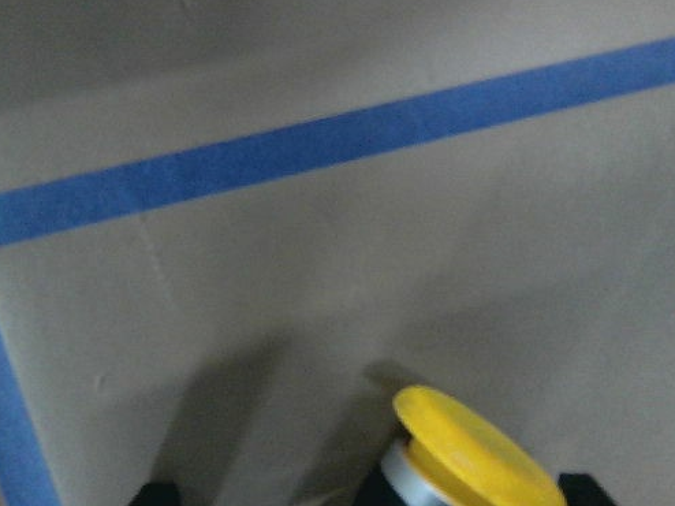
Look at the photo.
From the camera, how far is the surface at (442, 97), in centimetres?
13.6 centimetres
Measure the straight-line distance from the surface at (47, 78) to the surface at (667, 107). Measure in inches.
5.3 inches
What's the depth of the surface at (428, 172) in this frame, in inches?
5.4 inches
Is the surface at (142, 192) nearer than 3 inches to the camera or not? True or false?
false
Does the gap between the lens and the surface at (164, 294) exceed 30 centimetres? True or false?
false
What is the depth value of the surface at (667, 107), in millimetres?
147 millimetres
